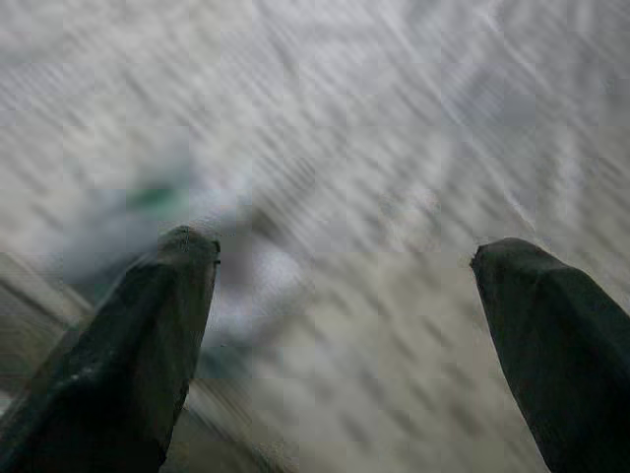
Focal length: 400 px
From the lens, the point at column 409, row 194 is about 22.5cm away.
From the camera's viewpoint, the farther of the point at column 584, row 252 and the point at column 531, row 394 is the point at column 584, row 252.
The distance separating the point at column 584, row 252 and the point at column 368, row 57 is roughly 19.3cm.
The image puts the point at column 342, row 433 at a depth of 14.9cm.
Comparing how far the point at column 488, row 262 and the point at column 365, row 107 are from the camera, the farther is the point at column 365, row 107.
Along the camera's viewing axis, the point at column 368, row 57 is 29.7cm out.
